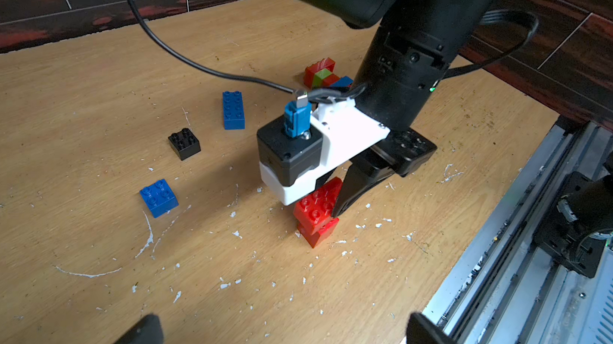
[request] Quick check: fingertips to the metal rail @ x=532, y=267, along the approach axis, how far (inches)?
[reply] 7.4 in
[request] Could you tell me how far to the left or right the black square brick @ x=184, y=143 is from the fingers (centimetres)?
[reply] Left by 12.7 cm
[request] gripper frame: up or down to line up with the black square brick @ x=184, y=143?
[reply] Down
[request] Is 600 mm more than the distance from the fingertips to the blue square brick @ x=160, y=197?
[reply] Yes
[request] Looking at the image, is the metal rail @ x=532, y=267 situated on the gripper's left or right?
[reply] Right
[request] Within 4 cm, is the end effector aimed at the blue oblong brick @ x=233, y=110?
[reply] No
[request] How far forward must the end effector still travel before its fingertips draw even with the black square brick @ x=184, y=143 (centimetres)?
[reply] 26.9 cm
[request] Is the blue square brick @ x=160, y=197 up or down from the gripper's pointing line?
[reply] Down
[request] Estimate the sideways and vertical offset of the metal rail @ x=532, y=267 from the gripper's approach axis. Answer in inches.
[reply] Right by 13.4 in, down by 6.2 in
